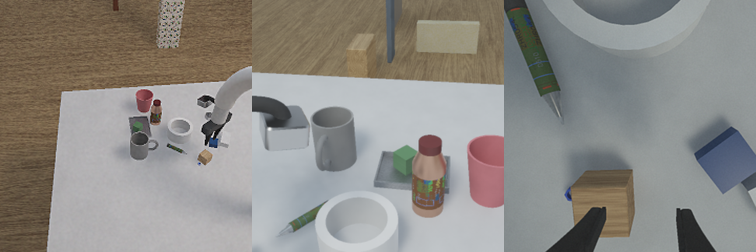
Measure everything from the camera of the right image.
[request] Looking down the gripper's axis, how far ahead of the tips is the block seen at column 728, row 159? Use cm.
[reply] 4.8 cm
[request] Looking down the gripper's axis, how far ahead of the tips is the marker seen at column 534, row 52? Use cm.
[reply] 5.6 cm
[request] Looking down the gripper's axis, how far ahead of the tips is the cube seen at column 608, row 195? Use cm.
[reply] 3.1 cm
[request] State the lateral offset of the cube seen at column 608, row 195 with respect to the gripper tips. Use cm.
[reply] 2.3 cm left
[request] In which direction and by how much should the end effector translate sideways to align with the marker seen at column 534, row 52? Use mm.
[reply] 74 mm left
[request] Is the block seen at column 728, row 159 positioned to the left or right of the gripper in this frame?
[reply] right
